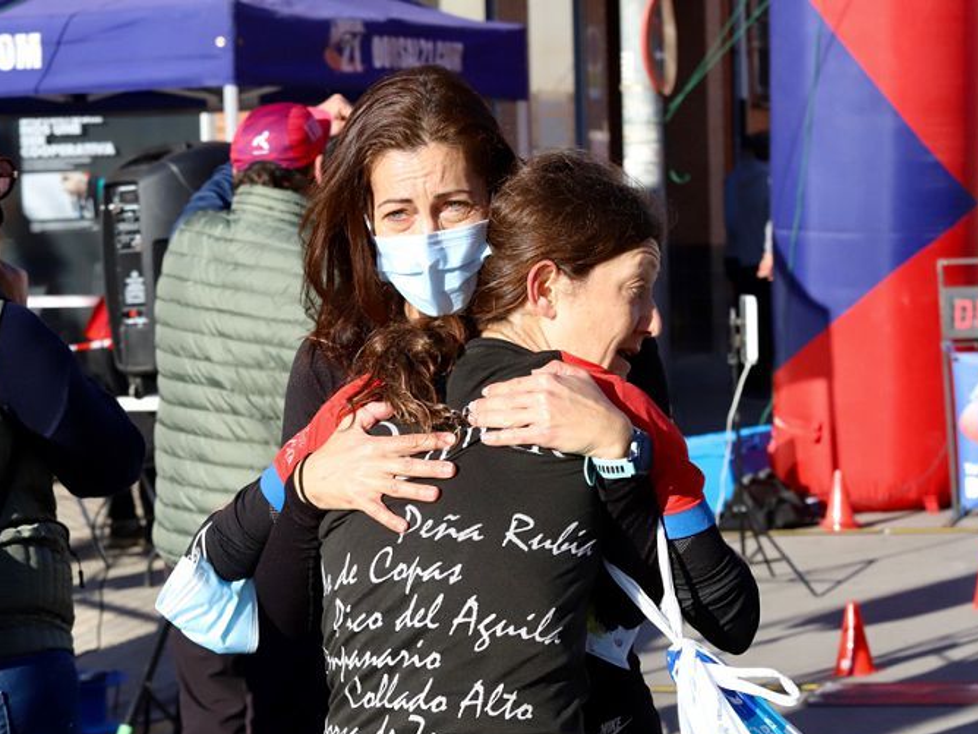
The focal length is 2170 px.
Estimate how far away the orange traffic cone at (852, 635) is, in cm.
813.3
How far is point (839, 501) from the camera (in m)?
11.66
